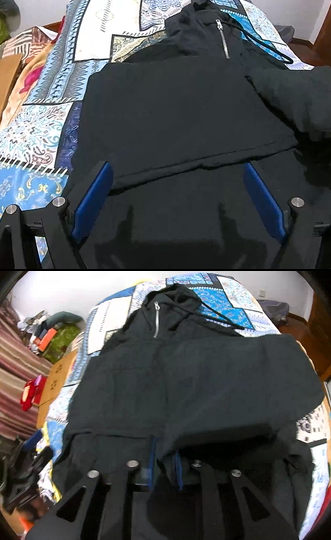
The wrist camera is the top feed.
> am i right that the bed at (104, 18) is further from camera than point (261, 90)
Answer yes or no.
yes
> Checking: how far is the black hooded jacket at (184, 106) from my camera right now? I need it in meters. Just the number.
0.260
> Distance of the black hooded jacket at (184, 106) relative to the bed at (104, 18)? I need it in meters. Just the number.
0.370
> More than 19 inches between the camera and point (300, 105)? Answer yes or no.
no
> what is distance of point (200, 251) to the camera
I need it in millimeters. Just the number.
156
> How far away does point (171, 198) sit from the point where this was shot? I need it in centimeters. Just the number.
19.1
